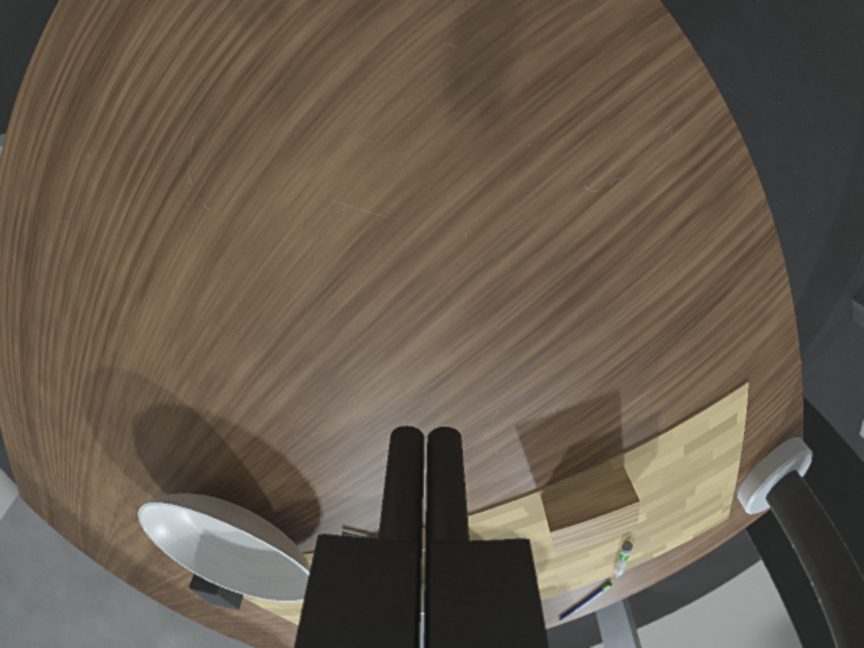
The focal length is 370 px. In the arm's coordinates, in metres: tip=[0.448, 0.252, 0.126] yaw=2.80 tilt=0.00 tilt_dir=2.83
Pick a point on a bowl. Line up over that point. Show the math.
Bowl: pixel (227, 546)
Going straight down, the gripper lands at: (427, 338)
Gap right in the image ≈ -0.180 m
Gap up in the image ≈ -0.224 m
Image right, in the arm's axes = (cos(yaw), sin(yaw)) = (cos(2.80), sin(2.80)) = (-0.942, 0.335)
Image up, in the arm's axes = (-sin(yaw), cos(yaw)) = (-0.335, -0.942)
Move = gap right * image right + gap up * image up = -0.180 * (-0.942, 0.335) + (-0.224) * (-0.335, -0.942) = (0.245, 0.151) m
Target = tip + move = (0.448, 0.252) + (0.245, 0.151) = (0.693, 0.403) m
Length of the move = sqrt(0.245^2 + 0.151^2) = 0.288 m
Lined up to begin with (within 0.02 m)? 0.288 >= 0.02, so no
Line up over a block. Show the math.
Block: pixel (591, 510)
Going straight down, the gripper lands at: (427, 338)
Gap right in the image ≈ 0.103 m
Gap up in the image ≈ -0.107 m
Image right, in the arm's axes = (cos(yaw), sin(yaw)) = (cos(2.80), sin(2.80)) = (-0.942, 0.335)
Image up, in the arm's axes = (-sin(yaw), cos(yaw)) = (-0.335, -0.942)
Move = gap right * image right + gap up * image up = 0.103 * (-0.942, 0.335) + (-0.107) * (-0.335, -0.942) = (-0.061, 0.135) m
Target = tip + move = (0.448, 0.252) + (-0.061, 0.135) = (0.387, 0.387) m
Length of the move = sqrt((-0.061)^2 + 0.135^2) = 0.148 m
Lined up to begin with (within 0.02 m)? 0.148 >= 0.02, so no
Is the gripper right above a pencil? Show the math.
Pencil: pixel (623, 558)
Going straight down, the gripper lands at: (427, 338)
Gap right in the image ≈ 0.185 m
Gap up in the image ≈ -0.228 m
Image right, in the arm's axes = (cos(yaw), sin(yaw)) = (cos(2.80), sin(2.80)) = (-0.942, 0.335)
Image up, in the arm's axes = (-sin(yaw), cos(yaw)) = (-0.335, -0.942)
Move = gap right * image right + gap up * image up = 0.185 * (-0.942, 0.335) + (-0.228) * (-0.335, -0.942) = (-0.098, 0.277) m
Target = tip + move = (0.448, 0.252) + (-0.098, 0.277) = (0.350, 0.529) m
Length of the move = sqrt((-0.098)^2 + 0.277^2) = 0.294 m
Lined up (within 0.02 m)? 0.294 >= 0.02, so no
